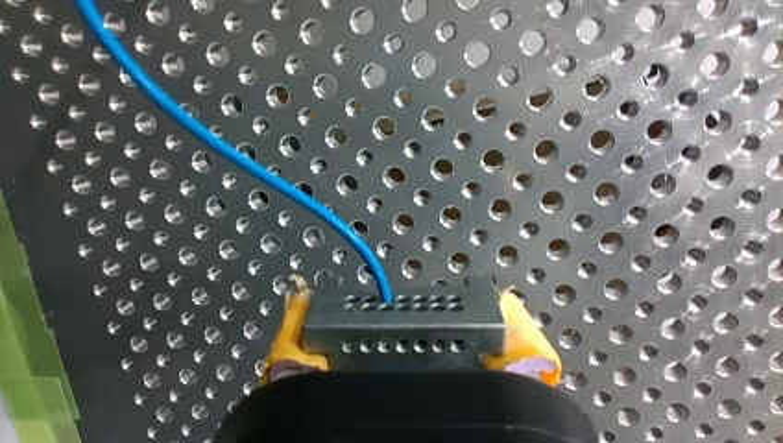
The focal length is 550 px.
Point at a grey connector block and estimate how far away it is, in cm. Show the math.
Position in the image: (407, 311)
Opposite edges: (305, 334), (502, 320)
Apparent size = √((502 - 305)² + (334 - 320)²) = 197 px
True size ≈ 4.0 cm
Depth = focal length × true size / apparent size = 550 × 4.0 / 197 = 11.2 cm
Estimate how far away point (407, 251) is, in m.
0.23
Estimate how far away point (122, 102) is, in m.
0.24
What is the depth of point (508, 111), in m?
0.21
